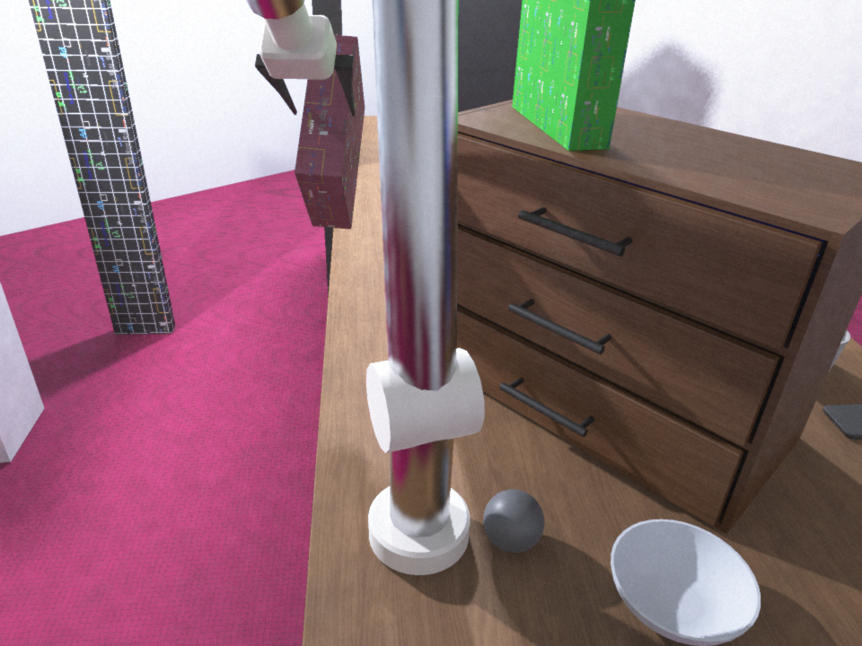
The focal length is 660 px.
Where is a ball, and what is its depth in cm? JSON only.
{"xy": [514, 520], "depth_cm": 69.5}
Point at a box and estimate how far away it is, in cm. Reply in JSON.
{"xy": [331, 144], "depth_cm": 85.2}
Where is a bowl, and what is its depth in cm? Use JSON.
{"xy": [684, 582], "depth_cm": 70.0}
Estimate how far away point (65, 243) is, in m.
2.784
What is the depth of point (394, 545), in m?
0.691
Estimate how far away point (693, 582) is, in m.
0.700
